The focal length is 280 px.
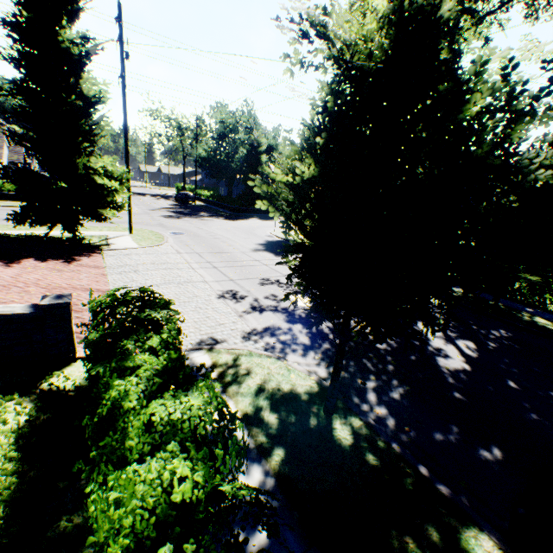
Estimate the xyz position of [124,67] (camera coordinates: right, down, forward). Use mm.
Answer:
(-8115, -11167, 14797)

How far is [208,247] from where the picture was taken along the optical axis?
1666 centimetres

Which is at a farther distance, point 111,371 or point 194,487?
point 111,371

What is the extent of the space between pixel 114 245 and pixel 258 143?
2818 centimetres

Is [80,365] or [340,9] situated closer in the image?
[340,9]

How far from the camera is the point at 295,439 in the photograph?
442 cm

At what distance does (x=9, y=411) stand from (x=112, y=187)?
11.6m

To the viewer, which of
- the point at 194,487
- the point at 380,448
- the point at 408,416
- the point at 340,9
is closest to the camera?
the point at 194,487

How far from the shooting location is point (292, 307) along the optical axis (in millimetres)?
9570

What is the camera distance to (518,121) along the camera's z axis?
210cm

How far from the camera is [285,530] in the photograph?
127 inches

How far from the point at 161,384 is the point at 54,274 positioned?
29.6 feet

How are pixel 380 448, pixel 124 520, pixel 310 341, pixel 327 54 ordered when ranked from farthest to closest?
pixel 310 341
pixel 380 448
pixel 327 54
pixel 124 520

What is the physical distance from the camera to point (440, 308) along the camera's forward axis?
2828mm

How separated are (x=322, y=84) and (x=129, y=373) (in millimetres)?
4451

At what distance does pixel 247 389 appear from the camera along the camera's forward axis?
5.38 m

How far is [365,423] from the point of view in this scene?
4.87 metres

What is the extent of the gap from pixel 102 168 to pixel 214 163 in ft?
96.7

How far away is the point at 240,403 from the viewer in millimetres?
5000

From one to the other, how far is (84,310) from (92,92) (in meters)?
11.0

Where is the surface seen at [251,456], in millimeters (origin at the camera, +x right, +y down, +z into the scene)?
(-374, 2644, 4059)

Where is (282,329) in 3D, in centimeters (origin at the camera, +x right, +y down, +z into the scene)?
(19, 153, 797)

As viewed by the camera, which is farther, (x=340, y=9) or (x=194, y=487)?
(x=340, y=9)
